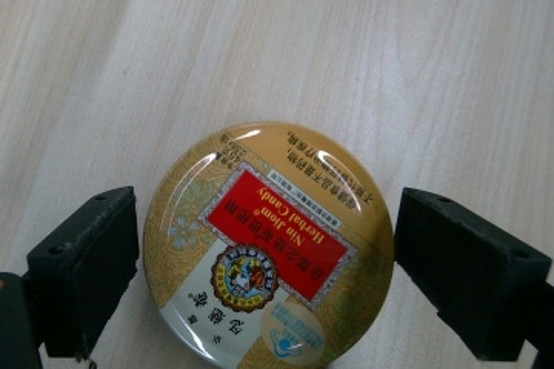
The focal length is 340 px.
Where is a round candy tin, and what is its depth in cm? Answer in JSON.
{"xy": [270, 237], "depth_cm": 9.4}
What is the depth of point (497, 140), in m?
0.125
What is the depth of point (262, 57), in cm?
12.5
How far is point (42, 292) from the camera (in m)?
0.062
